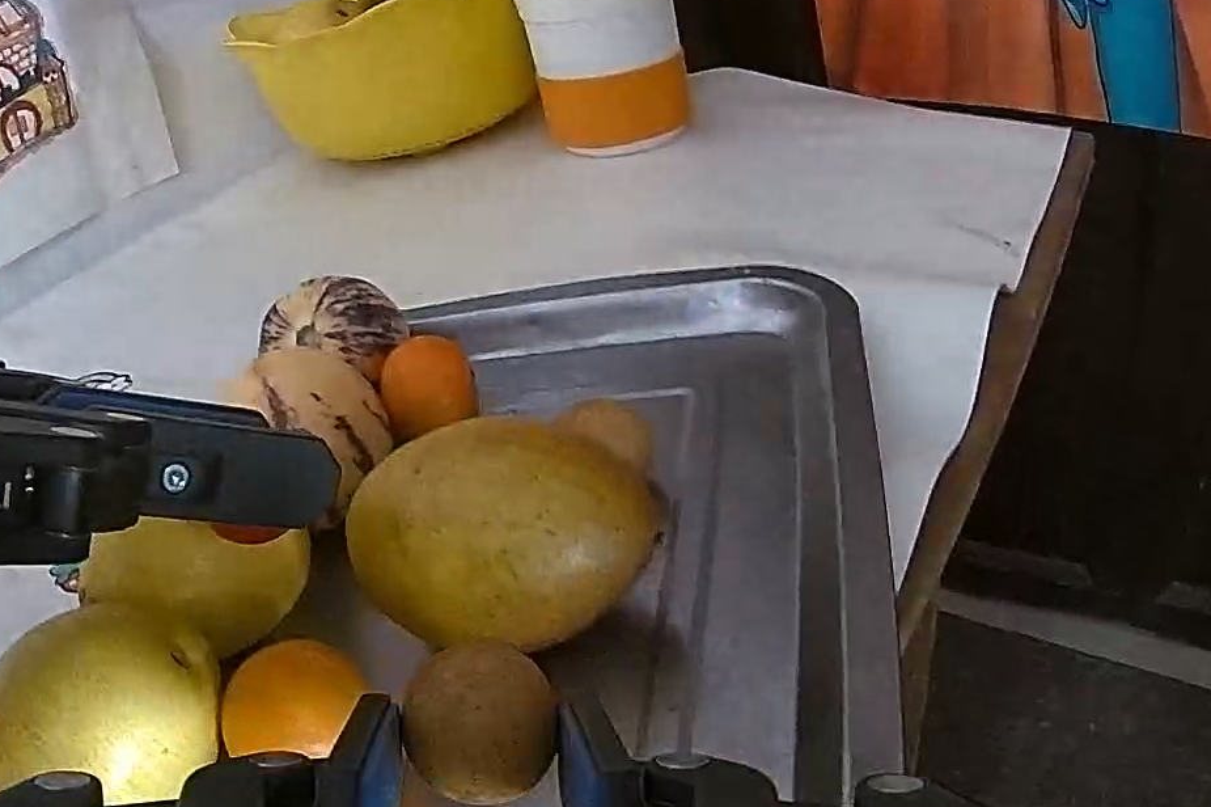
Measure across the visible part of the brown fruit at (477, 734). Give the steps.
Actual size: about 2.4 cm
Opposite edges: (477, 643), (477, 806)
Size in pixels = 806 - 643 = 163 px
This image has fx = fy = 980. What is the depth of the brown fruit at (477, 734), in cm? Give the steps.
Distance = focal length * actual size / size in pixels = 980 * 2.4 / 163 = 14.4 cm
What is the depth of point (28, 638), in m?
0.19
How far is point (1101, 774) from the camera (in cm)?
76.0
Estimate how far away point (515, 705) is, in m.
0.14
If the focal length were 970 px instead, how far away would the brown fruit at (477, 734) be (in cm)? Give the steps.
Distance = focal length * actual size / size in pixels = 970 * 2.4 / 163 = 14.3 cm
